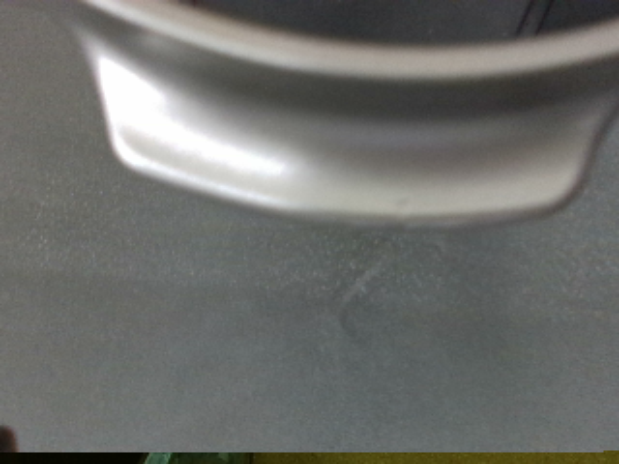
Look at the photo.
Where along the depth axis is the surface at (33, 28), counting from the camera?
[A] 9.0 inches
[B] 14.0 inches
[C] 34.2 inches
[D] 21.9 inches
[B] 14.0 inches
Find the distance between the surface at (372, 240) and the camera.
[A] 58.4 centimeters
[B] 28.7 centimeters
[B] 28.7 centimeters
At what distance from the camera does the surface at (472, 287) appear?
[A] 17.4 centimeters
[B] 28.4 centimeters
[B] 28.4 centimeters
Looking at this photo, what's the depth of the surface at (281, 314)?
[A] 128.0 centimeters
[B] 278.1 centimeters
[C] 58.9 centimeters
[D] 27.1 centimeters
[D] 27.1 centimeters
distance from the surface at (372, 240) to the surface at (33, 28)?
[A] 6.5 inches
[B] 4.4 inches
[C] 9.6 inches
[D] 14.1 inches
[C] 9.6 inches
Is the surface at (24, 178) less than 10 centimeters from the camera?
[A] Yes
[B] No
[B] No
